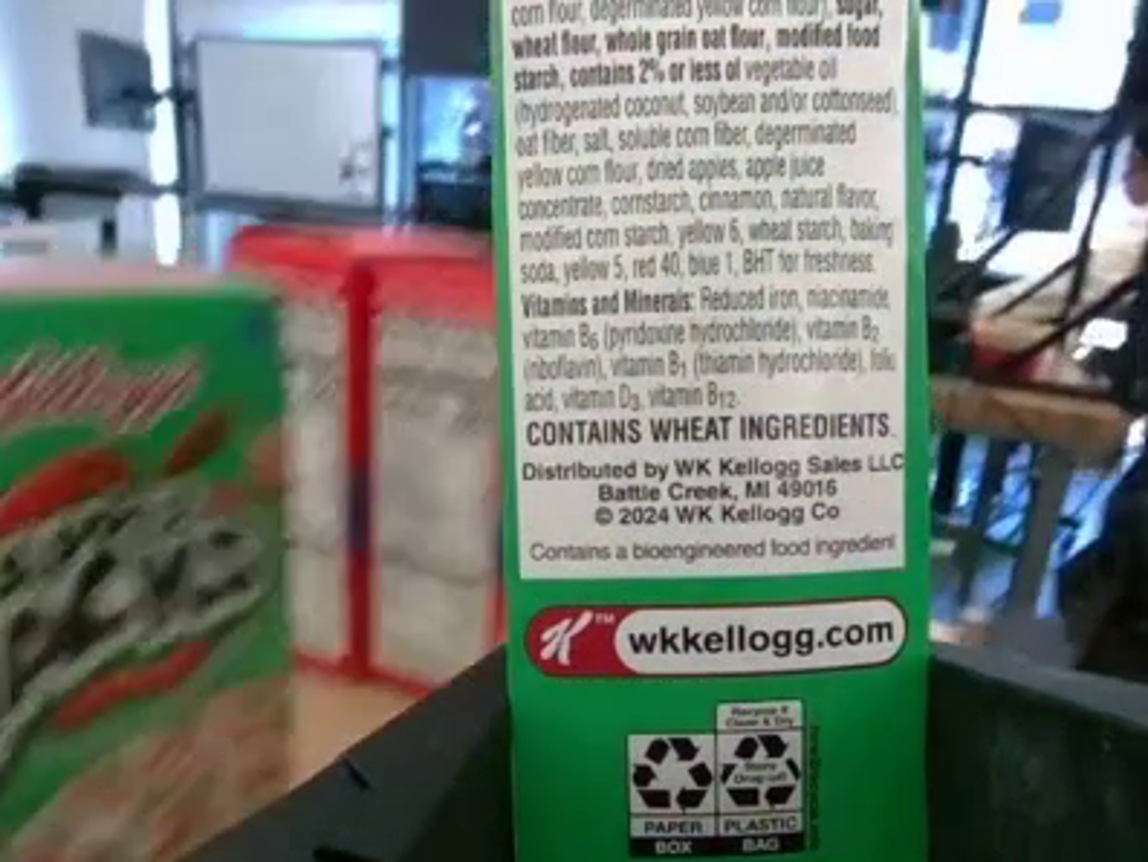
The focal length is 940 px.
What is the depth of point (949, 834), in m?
0.087
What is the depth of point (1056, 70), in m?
3.409
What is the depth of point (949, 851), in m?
0.087
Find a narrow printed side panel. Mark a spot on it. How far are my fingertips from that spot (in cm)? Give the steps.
Where the fingertips would meet: at (709, 691), depth ≈ 11.0 cm
Narrow printed side panel: at (718, 689), depth ≈ 8.9 cm
Ahead = object depth - fingertip depth = 8.9 - 11.0 = -2.1 cm
Right of the fingertips ≈ -0.1 cm
Down from the fingertips ≈ -0.4 cm
Total distance = √(ahead² + right² + down²) = √((-2.1)² + (-0.1)² + (-0.4)²) = 2.1 cm
